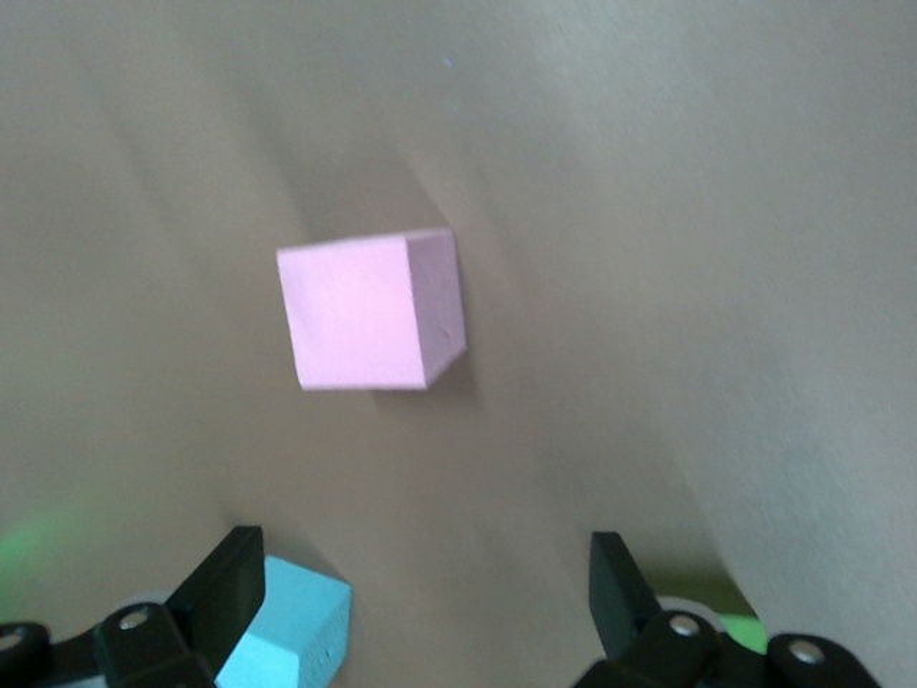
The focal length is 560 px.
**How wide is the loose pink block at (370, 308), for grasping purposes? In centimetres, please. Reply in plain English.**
In reality, the loose pink block at (370, 308) is 8.3 centimetres wide.

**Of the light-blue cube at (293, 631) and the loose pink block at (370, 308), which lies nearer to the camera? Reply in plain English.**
Of the light-blue cube at (293, 631) and the loose pink block at (370, 308), the camera is closer to the loose pink block.

